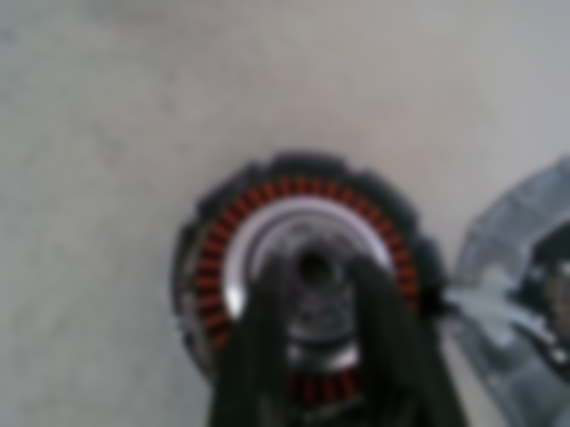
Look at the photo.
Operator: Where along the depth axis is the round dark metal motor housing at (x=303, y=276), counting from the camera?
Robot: 10.7cm
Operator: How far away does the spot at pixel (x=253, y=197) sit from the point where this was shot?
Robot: 11.4cm
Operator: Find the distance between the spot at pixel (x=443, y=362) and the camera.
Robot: 6.4cm
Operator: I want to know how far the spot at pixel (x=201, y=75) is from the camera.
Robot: 17.6cm
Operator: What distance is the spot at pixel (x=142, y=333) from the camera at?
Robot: 11.9cm
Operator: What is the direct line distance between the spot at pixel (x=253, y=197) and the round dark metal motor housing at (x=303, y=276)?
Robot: 3.0cm
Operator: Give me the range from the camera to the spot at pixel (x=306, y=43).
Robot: 20.5cm
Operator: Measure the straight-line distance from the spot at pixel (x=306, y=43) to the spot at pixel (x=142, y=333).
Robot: 17.6cm
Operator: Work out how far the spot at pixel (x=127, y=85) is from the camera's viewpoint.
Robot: 16.3cm
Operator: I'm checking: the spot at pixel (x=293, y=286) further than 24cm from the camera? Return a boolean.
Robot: False
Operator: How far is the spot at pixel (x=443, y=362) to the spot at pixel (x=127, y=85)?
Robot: 16.6cm
